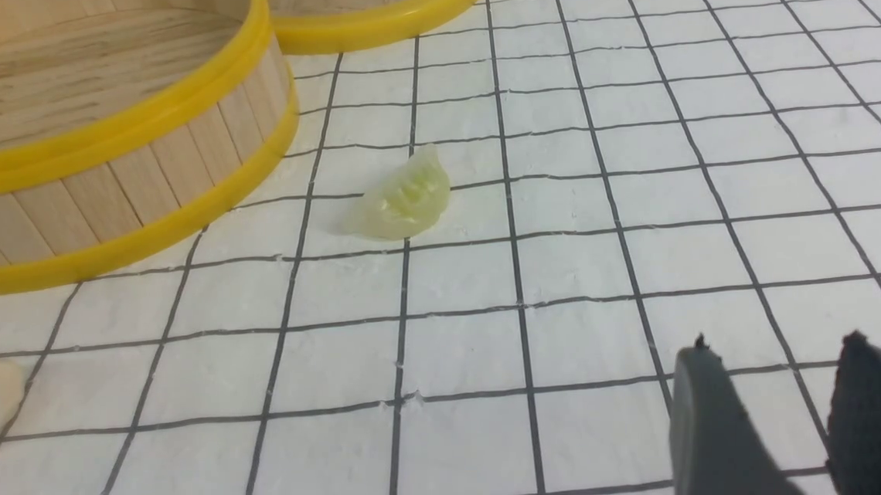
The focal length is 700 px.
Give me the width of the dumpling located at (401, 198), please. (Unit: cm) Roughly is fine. 5
